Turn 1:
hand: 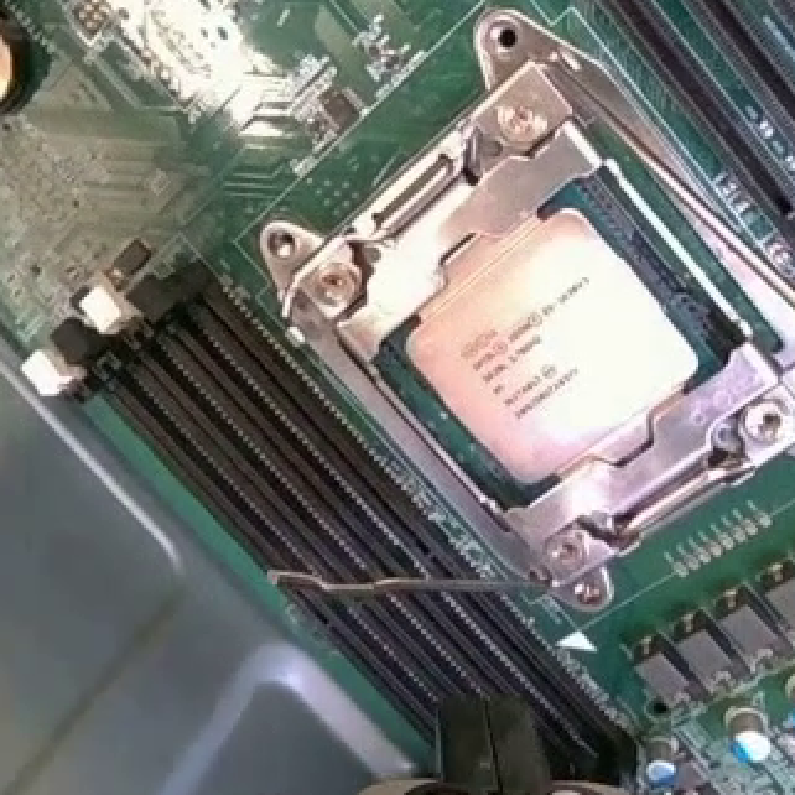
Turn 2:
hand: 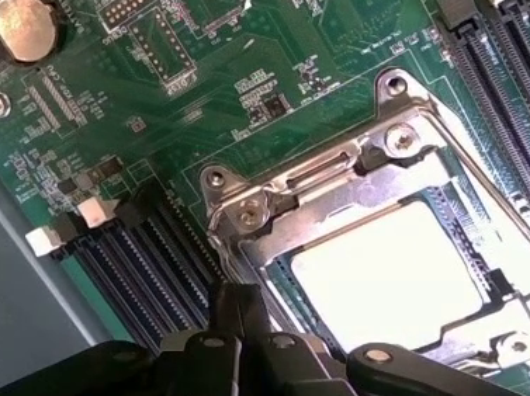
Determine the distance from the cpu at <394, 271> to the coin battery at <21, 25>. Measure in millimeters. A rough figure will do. 125 mm
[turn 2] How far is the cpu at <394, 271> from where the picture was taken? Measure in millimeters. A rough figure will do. 153 mm
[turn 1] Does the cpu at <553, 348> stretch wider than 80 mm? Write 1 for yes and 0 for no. 0
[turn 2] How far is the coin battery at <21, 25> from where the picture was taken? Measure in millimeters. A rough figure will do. 155 mm
